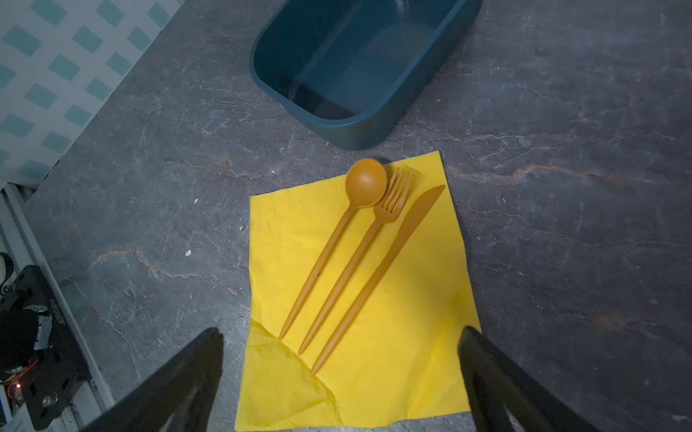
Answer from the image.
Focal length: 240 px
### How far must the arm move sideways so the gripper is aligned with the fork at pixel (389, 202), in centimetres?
My estimate is 4.9 centimetres to the right.

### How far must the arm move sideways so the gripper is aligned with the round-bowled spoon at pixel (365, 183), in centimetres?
My estimate is 2.7 centimetres to the right.

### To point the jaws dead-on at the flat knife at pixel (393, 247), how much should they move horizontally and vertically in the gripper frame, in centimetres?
You'd move 5.0 centimetres to the right and 4.0 centimetres down.

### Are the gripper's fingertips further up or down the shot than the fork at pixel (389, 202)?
The gripper's fingertips are further down in the shot.

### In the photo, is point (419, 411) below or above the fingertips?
In the photo, point (419, 411) is below the fingertips.

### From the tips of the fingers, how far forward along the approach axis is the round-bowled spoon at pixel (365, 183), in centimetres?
Something like 15.1 centimetres.

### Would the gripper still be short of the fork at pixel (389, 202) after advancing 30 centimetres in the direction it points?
no

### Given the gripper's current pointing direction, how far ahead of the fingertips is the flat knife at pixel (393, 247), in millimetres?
I'd say 116 millimetres.

